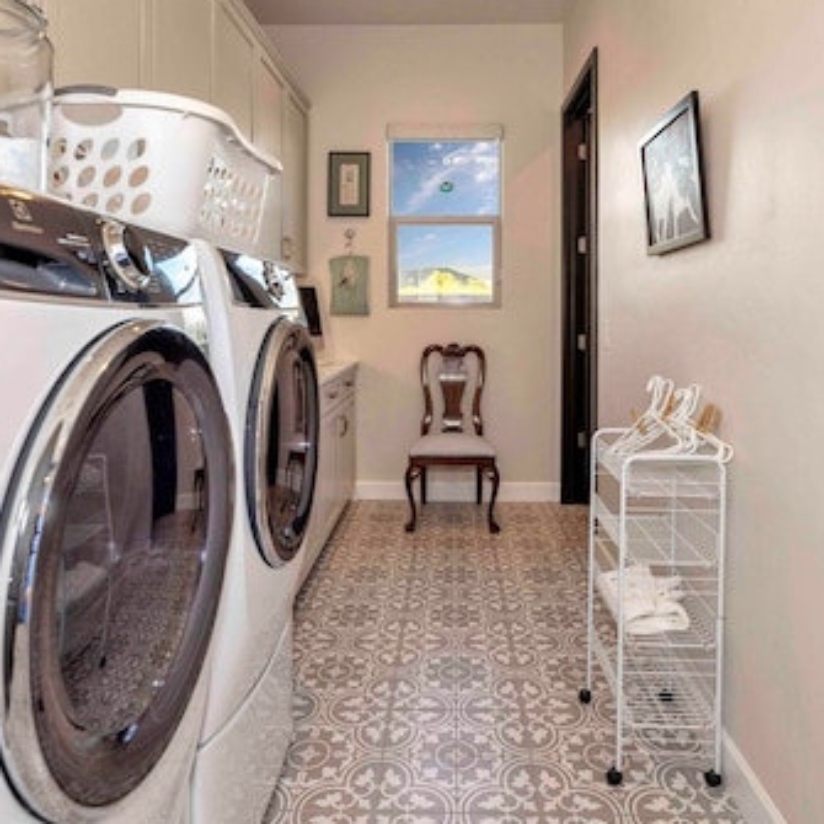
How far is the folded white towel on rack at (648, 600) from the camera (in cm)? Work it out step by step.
Opposite edges: (598, 593), (685, 593)
Actual span ≈ 22.0 cm
Apparent span = 685 - 598 = 87 px
Focal length ≈ 650 px
Distance from the camera = focal length * actual span / apparent span = 650 * 22.0 / 87 = 164.4 cm
